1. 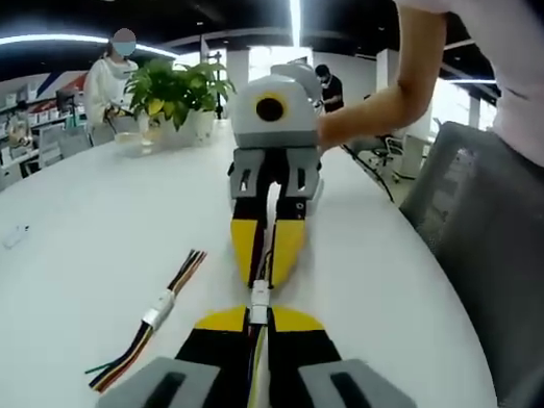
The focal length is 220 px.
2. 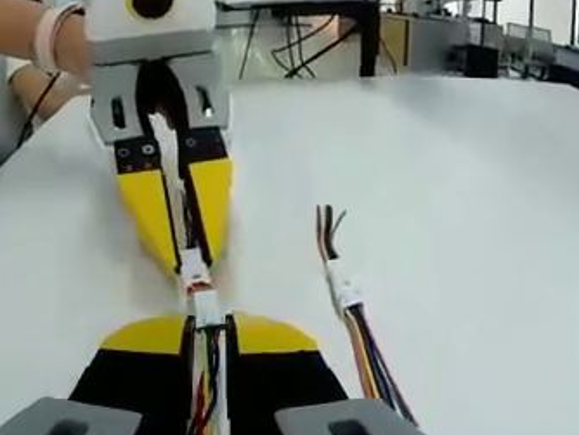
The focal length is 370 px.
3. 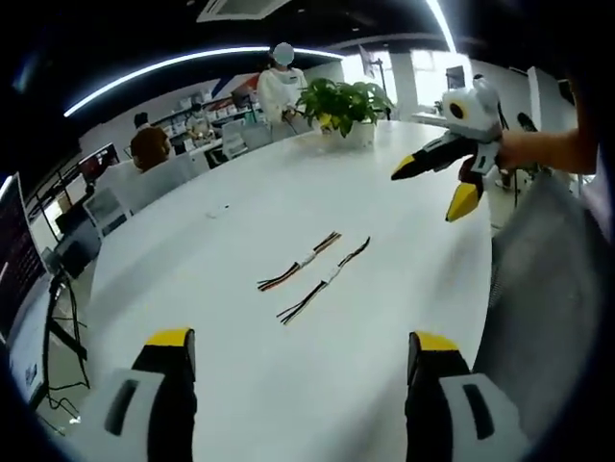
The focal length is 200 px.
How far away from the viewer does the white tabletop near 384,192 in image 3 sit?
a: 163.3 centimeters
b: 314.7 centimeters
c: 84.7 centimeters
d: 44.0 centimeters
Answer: d
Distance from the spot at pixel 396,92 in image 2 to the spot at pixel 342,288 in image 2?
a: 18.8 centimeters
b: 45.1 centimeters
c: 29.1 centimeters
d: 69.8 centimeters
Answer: b
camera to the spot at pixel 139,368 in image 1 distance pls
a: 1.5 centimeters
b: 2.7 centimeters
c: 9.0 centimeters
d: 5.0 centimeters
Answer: c
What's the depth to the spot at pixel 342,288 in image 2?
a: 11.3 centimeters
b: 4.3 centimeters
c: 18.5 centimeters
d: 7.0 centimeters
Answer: c
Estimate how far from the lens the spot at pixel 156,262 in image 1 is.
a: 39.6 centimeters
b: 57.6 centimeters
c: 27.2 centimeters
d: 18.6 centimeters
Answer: d
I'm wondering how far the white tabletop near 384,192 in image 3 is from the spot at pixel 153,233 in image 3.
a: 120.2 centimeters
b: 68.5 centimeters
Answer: b
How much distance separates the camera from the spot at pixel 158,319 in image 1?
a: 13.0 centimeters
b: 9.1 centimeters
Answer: a
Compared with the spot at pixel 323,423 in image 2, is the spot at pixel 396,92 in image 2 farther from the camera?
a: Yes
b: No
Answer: a
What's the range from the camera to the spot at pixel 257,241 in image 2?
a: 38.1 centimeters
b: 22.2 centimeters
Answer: b
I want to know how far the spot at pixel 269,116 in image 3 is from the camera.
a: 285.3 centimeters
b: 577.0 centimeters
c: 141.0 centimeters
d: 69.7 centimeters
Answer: c
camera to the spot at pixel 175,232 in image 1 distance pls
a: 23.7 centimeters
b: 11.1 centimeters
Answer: a
